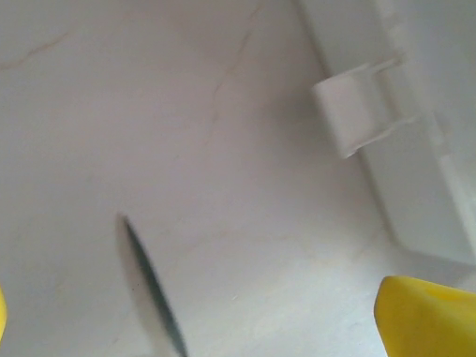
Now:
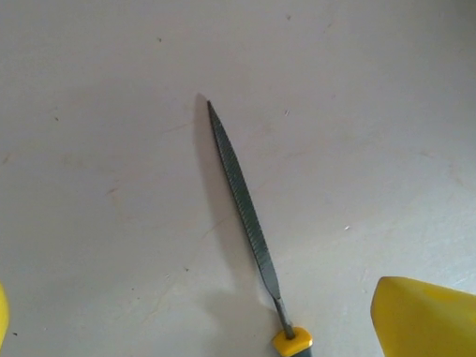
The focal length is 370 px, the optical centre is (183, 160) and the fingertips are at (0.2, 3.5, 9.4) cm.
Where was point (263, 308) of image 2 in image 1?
out of view
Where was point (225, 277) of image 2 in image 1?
[145, 345]
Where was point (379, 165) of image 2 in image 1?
[252, 249]
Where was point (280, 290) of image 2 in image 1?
[188, 350]
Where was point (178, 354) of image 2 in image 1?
out of view
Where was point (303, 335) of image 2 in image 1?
out of view
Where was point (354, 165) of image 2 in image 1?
[234, 250]
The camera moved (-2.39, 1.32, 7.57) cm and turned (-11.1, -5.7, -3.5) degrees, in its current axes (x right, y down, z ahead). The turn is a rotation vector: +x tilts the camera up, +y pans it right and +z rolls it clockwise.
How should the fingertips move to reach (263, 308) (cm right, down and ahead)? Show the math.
Same point in image 1: out of view, so can't triangulate
Estimated depth ≈ 17.1 cm
Right of the camera = (x - centre x) · depth / focal length = (263 - 183) · 17.1 / 370 = 3.7 cm
Down from the camera = (y - centre y) · depth / focal length = (308 - 160) · 17.1 / 370 = 6.8 cm
From the fingertips = (right, down, depth) - fingertips = (3.7, 6.8, 17.1) - (0.2, 3.5, 9.4) = (3.5, 3.3, 7.7) cm
Would the fingertips close on that exact spot? no
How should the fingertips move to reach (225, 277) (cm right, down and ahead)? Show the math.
Same point in image 1: (145, 345)
Lens distortion: small
Corrected for the turn = (145, 345) rotated by (11.1, 5.7, 3.5) degrees = (175, 260)
Parallax in x = 175 - 225 = -50 px
Pixels from centre = 175 - 183 = -8 px
Depth = (focal length · move right - pixels from centre · move ahead) / parallax = (370 · (-2.39) - (-8) · 7.57) / (-50) = (-884.3 - (-60.56)) / (-50) = -823.74 / (-50) = 16.5 cm
Right of the camera = (x - centre x) · depth / focal length = (225 - 183) · 16.5 / 370 = 1.9 cm
Down from the camera = (y - centre y) · depth / focal length = (277 - 160) · 16.5 / 370 = 5.2 cm
From the fingertips = (right, down, depth) - fingertips = (1.9, 5.2, 16.5) - (0.2, 3.5, 9.4) = (1.7, 1.7, 7.1) cm
Would the fingertips close on that exact spot? no
